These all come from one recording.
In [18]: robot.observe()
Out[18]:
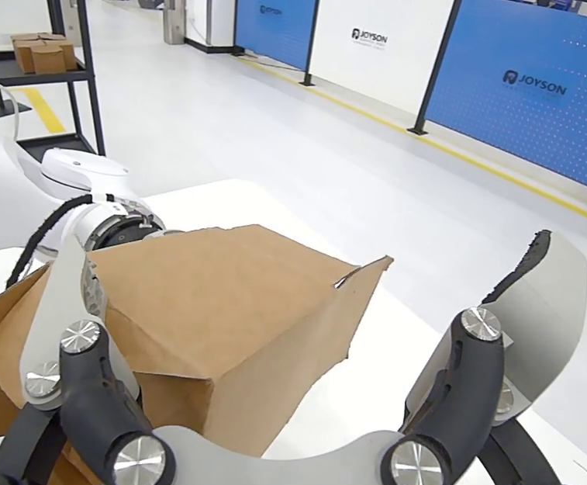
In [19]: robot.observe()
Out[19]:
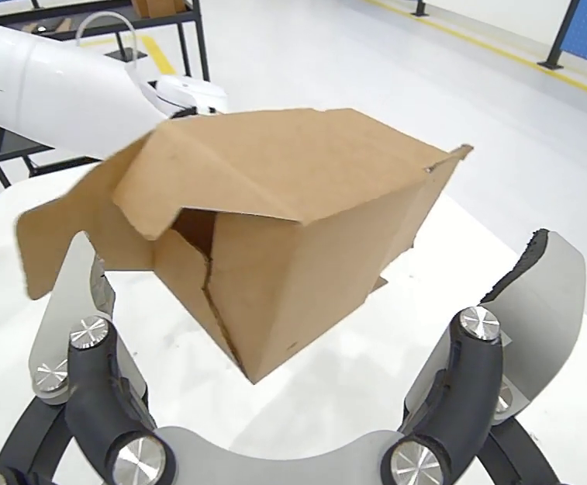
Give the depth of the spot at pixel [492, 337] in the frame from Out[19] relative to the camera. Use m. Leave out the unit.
0.07
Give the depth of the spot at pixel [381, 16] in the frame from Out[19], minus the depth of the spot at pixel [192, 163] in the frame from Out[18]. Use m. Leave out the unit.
1.21
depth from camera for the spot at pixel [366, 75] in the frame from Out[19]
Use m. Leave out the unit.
2.33
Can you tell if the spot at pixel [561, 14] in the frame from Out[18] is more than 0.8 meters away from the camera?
yes
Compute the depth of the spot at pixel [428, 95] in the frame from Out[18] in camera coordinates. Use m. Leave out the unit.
2.87
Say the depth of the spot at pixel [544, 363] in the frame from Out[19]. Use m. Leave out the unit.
0.08
